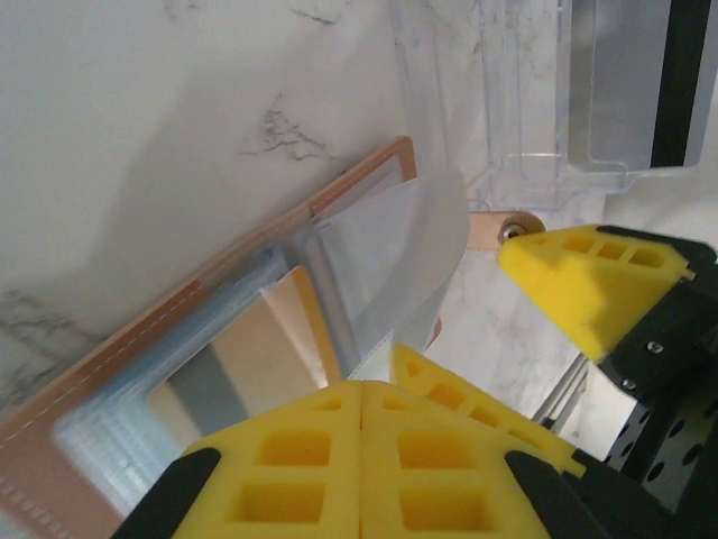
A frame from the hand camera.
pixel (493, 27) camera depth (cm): 23.2
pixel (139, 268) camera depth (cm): 10.5
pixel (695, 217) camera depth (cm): 55.7
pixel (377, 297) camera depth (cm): 15.7
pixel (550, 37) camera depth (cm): 30.3
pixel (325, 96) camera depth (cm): 14.4
